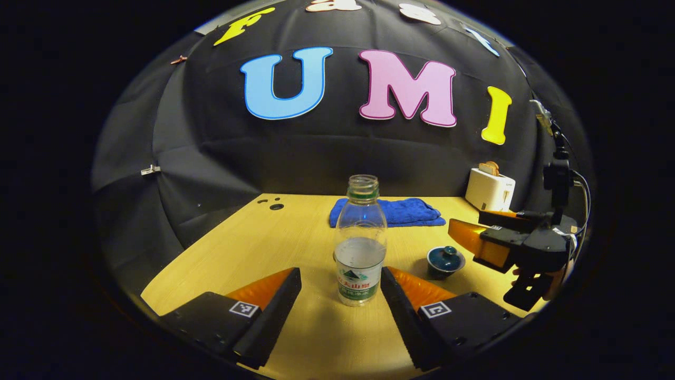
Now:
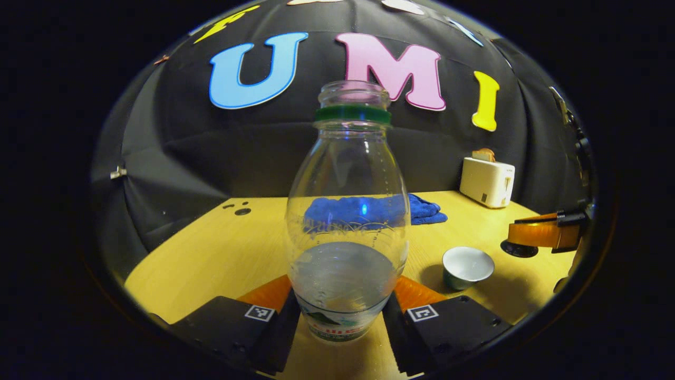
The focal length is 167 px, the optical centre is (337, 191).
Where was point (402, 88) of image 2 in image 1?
[417, 106]
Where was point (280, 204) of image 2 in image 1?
[310, 201]
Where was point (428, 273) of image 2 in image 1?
[418, 264]
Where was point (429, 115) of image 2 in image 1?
[441, 130]
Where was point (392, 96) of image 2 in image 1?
[408, 114]
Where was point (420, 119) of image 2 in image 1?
[432, 134]
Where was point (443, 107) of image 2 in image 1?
[454, 124]
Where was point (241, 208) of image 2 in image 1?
[274, 203]
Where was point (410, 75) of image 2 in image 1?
[426, 93]
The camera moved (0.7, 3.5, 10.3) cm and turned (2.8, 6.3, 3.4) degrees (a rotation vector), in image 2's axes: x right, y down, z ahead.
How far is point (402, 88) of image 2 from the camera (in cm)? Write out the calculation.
Match in image 1: (417, 106)
Lens distortion: too large to triangulate
Depth: about 37.4 cm
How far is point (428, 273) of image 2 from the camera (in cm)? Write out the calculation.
Match in image 1: (418, 264)
Lens distortion: too large to triangulate
Depth: about 21.4 cm
